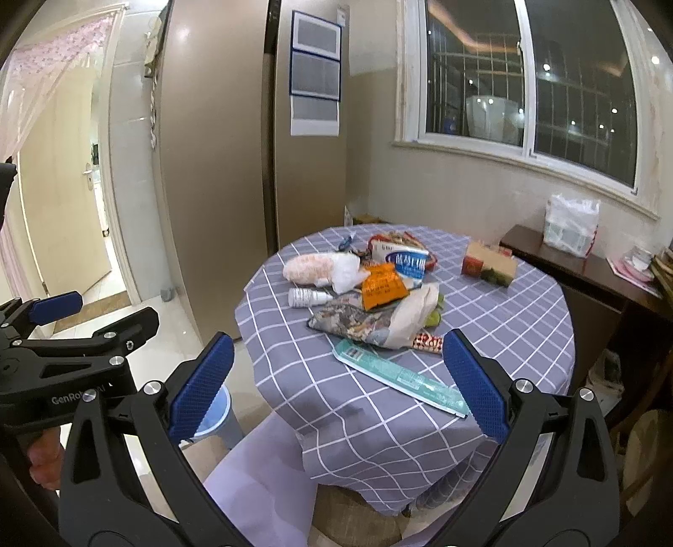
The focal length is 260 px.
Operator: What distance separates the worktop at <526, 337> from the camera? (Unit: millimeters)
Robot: 277 millimetres.
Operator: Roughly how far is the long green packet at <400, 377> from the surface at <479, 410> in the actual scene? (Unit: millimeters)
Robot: 172 millimetres.
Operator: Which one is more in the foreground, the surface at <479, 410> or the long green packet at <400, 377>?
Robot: The surface at <479, 410>.
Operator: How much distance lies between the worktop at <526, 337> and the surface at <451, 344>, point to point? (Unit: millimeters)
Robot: 282 millimetres.
